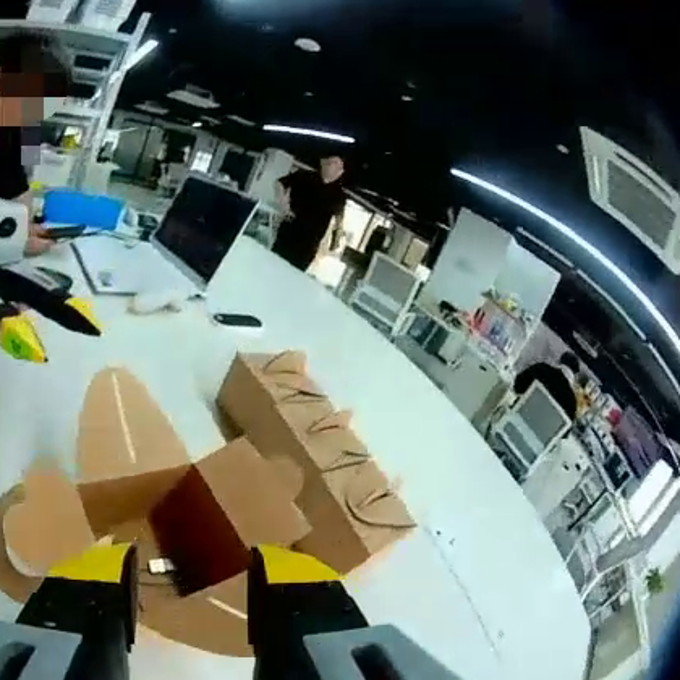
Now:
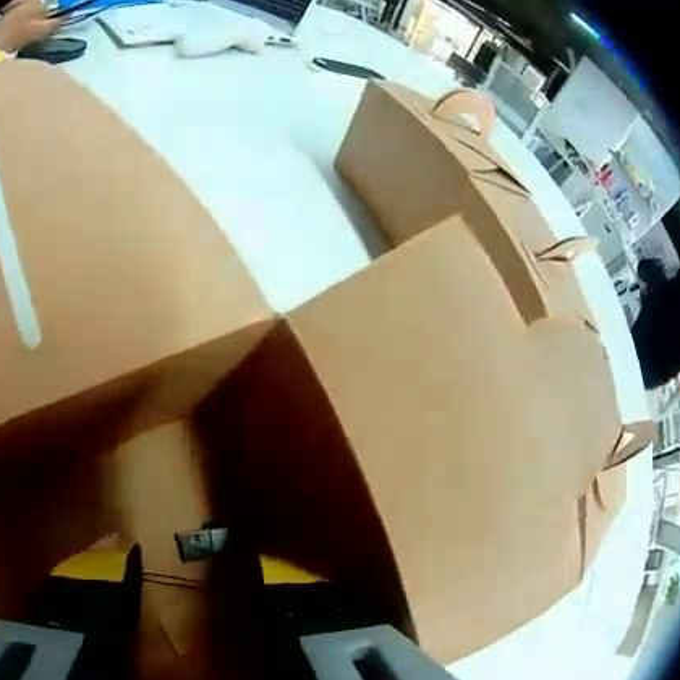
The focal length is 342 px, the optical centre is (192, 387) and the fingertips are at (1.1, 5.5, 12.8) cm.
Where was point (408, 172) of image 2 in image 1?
[249, 404]
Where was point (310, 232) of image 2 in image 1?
[199, 437]
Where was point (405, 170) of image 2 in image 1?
[248, 403]
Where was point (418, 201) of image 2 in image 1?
[253, 417]
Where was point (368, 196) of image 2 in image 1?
[230, 417]
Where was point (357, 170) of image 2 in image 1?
[226, 403]
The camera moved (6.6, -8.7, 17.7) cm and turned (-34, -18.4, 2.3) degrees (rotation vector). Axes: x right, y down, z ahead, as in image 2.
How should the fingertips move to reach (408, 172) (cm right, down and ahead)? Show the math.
Same point in image 1: (249, 404)
Lens distortion: too large to triangulate
Estimated depth ≈ 13.4 cm
Right of the camera ≈ 12.1 cm
Down from the camera ≈ -12.0 cm
Offset = (right, down, depth) - fingertips = (12.1, -12.0, 13.4) - (1.1, 5.5, 12.8) = (11.0, -17.5, 0.6) cm
Would the fingertips close on that exact spot? no
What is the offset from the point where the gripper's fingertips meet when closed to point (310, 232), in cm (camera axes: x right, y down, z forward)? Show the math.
Same point in image 1: (199, 437)
Lens distortion: too large to triangulate
Estimated depth ≈ 17.4 cm
Right of the camera ≈ 6.8 cm
Down from the camera ≈ -8.9 cm
Offset = (right, down, depth) - fingertips = (6.8, -8.9, 17.4) - (1.1, 5.5, 12.8) = (5.7, -14.4, 4.6) cm
Would the fingertips close on that exact spot? no
